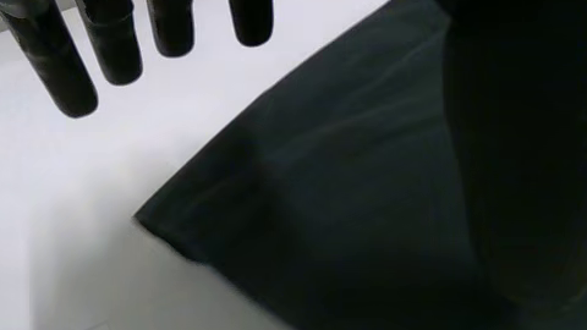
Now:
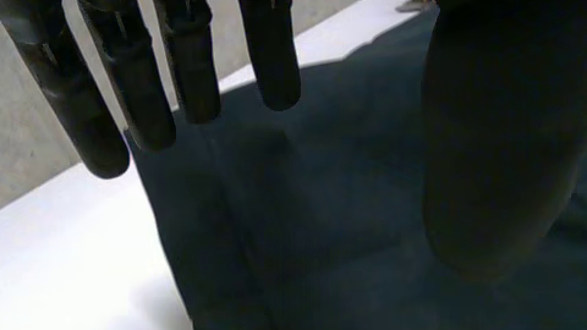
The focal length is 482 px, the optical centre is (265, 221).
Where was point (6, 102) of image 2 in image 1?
out of view
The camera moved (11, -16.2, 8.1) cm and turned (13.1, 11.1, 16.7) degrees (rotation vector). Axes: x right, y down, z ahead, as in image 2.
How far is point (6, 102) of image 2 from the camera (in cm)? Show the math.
Same point in image 1: out of view, so can't triangulate
Estimated depth ≈ 58.8 cm
